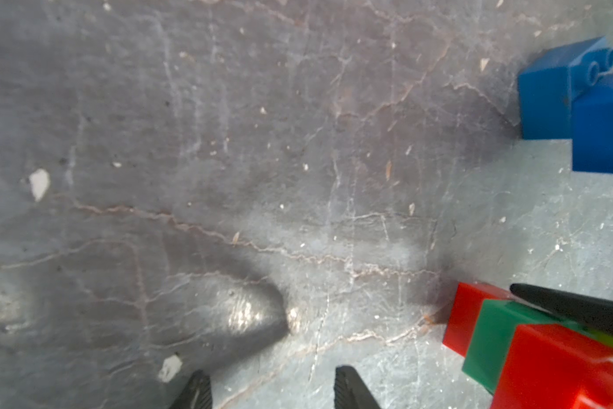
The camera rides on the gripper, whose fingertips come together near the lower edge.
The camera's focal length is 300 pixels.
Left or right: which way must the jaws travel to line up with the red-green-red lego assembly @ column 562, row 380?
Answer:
right
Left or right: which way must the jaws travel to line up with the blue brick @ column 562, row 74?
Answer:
right
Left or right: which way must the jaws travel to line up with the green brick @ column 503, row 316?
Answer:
right
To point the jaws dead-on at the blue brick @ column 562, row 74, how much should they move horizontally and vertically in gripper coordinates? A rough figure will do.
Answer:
13 centimeters to the right, 8 centimeters up
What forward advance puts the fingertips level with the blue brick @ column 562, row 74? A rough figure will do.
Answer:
8 centimeters
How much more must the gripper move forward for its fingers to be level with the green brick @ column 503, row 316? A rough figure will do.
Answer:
3 centimeters
